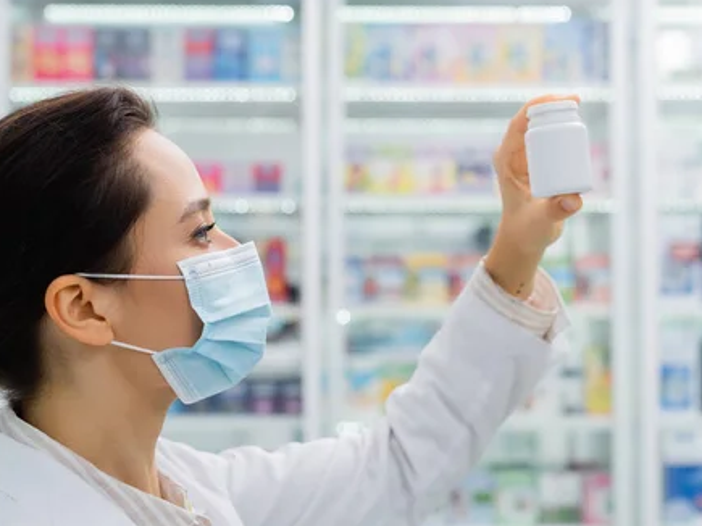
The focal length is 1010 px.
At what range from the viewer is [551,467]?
12.7 ft

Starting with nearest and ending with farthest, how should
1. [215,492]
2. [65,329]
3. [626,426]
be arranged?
[65,329]
[215,492]
[626,426]

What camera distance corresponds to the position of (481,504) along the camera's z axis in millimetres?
3764

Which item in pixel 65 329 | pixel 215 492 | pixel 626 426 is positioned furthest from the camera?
pixel 626 426

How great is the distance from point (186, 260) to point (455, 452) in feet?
1.61

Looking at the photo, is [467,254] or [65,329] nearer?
[65,329]

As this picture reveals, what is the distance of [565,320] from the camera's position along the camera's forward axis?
139cm

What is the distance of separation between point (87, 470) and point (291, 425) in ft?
8.70

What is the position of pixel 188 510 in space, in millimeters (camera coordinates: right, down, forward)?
(-194, 296, 1191)

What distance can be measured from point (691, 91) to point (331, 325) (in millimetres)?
1549

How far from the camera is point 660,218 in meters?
3.80

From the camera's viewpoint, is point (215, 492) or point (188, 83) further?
point (188, 83)

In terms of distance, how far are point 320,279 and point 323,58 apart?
80cm

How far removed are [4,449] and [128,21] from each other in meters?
3.03

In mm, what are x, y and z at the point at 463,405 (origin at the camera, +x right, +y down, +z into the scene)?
(152, 193, 1368)

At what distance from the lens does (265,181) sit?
12.4 feet

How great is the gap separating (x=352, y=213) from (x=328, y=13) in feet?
2.50

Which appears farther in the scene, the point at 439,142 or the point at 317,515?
the point at 439,142

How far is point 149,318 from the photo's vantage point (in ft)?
3.79

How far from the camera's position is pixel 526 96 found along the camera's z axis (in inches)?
146

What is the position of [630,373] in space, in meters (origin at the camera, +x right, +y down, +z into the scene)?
(1.00, 0.40, 3.66)

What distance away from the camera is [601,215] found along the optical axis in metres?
3.89

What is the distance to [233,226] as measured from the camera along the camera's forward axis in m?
3.83
